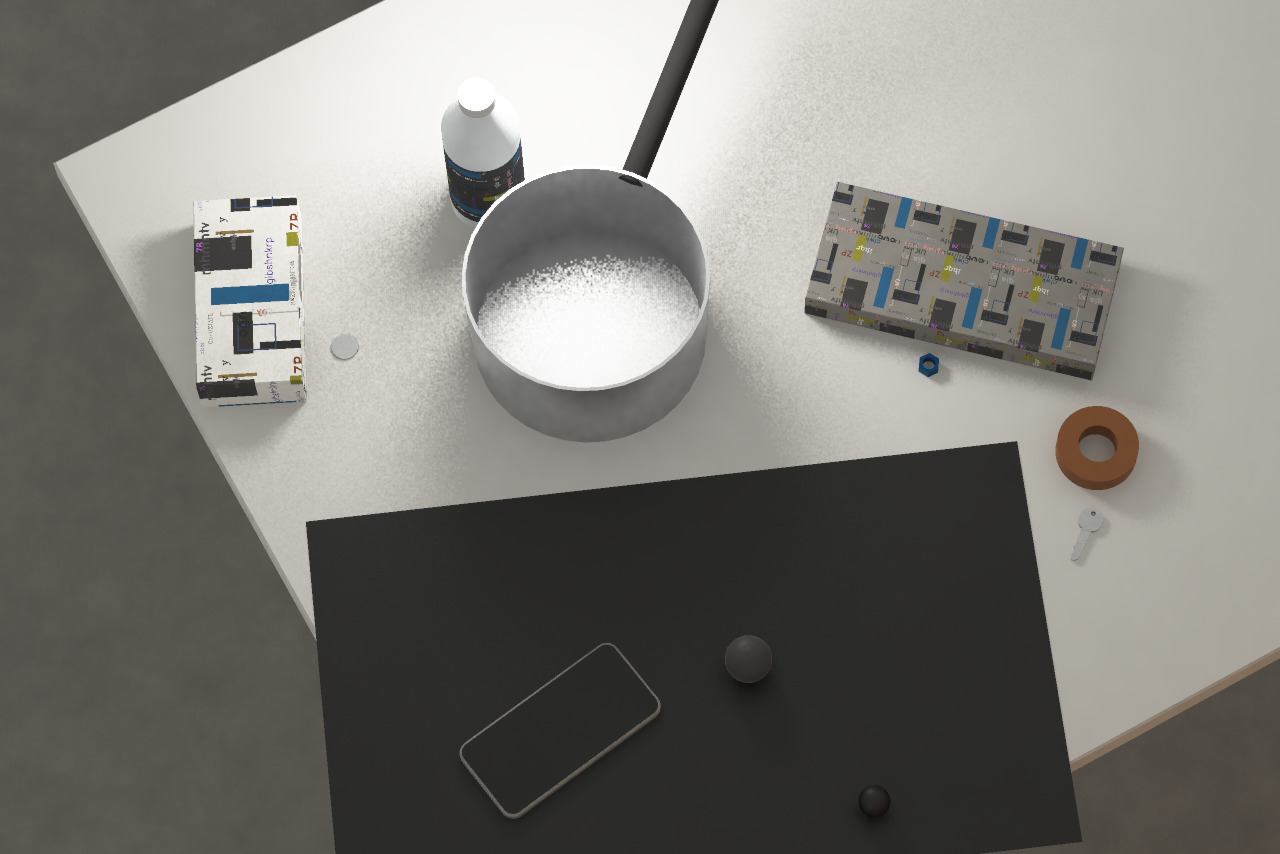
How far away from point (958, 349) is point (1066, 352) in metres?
0.093

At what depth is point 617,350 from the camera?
11.019 ft

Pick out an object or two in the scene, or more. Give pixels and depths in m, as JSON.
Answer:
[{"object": "nut", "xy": [930, 359], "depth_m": 3.350}, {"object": "phone", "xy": [559, 730], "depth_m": 3.228}]

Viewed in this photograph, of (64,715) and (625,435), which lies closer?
(625,435)

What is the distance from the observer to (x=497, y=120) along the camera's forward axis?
3269mm

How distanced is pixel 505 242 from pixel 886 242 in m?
0.315

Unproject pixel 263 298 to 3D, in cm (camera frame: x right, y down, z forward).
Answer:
(-31.0, -10.6, 333.8)

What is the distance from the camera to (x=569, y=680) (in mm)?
3244

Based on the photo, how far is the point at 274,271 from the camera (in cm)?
334.7

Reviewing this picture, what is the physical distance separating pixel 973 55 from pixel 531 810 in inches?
30.12

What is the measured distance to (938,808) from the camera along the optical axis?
320.7 centimetres

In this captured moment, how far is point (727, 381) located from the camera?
3.351 meters

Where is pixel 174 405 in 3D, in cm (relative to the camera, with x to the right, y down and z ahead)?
(-50.0, -2.3, 436.0)

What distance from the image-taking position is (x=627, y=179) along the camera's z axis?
10.825 ft

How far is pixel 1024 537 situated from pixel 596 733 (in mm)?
385

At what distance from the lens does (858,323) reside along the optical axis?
3.363 meters

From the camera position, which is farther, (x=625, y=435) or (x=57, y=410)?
(x=57, y=410)
